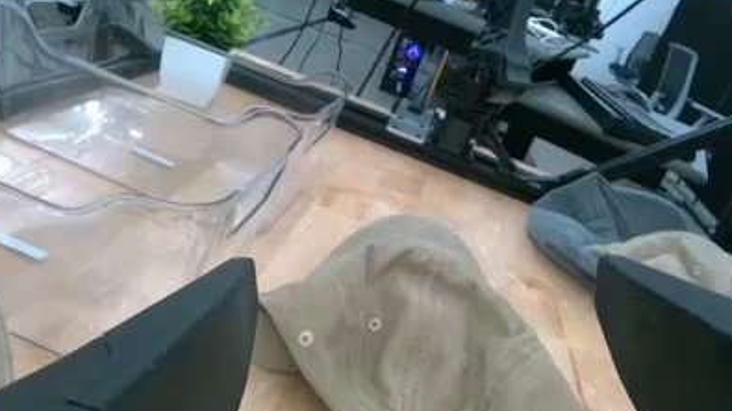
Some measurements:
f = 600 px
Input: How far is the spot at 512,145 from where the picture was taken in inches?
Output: 44in
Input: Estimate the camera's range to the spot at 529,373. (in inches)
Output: 12in
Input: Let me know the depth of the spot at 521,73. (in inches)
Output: 28in
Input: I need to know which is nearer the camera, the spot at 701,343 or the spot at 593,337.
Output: the spot at 701,343
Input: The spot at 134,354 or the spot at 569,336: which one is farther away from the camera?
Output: the spot at 569,336
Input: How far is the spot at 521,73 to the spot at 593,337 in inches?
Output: 14in
